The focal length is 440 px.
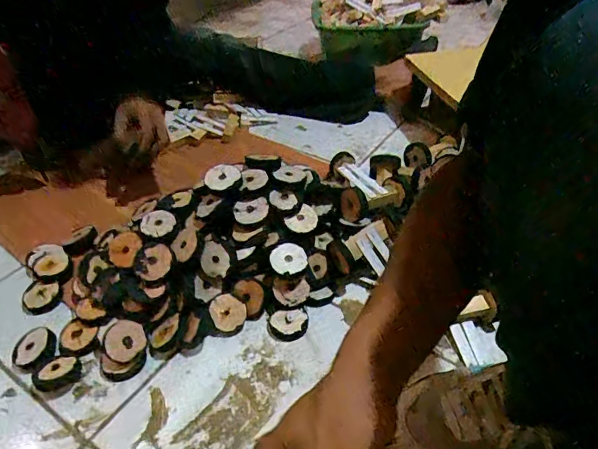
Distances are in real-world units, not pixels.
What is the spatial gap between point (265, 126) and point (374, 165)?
32.2 centimetres

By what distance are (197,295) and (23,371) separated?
0.217 metres

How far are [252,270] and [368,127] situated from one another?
49.8 cm

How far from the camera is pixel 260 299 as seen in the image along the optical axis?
58.5cm

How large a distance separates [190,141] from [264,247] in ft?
1.315

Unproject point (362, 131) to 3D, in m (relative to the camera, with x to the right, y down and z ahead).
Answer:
(0.136, -0.199, 0.944)

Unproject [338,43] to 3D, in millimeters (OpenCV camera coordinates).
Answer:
(88, -407, 991)

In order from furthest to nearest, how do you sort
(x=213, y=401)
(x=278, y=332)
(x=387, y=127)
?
(x=387, y=127)
(x=278, y=332)
(x=213, y=401)

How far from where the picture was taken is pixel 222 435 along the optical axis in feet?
1.564

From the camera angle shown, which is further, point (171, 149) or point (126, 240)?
point (171, 149)

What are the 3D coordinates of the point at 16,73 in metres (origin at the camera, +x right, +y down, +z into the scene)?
(-0.450, -0.240, 0.708)

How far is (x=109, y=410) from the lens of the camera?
500 millimetres

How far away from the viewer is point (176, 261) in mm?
555

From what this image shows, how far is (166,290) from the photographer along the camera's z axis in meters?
0.553

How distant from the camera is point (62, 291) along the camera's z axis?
0.606 metres

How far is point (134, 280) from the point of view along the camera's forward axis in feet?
1.839

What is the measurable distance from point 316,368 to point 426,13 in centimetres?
89.7

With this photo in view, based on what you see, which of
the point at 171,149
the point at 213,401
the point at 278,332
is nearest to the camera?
the point at 213,401

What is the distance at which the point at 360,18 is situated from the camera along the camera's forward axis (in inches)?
43.04

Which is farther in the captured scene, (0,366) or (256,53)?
(256,53)

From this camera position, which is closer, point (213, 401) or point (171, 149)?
point (213, 401)

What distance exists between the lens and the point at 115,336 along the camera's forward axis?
20.58 inches

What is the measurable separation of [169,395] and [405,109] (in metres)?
0.764
